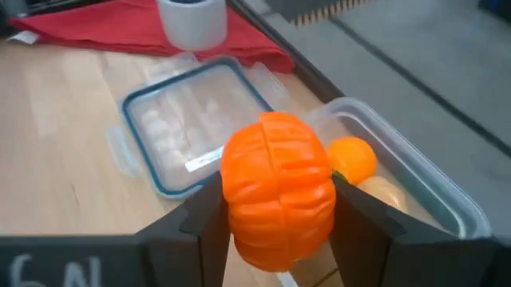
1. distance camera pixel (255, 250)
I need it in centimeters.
about 8.4 centimeters
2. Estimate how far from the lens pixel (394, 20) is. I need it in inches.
about 75.9 inches
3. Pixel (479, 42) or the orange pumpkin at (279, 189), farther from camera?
pixel (479, 42)
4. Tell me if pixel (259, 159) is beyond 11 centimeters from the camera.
no
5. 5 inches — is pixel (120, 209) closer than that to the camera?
no
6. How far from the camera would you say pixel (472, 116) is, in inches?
about 57.6 inches
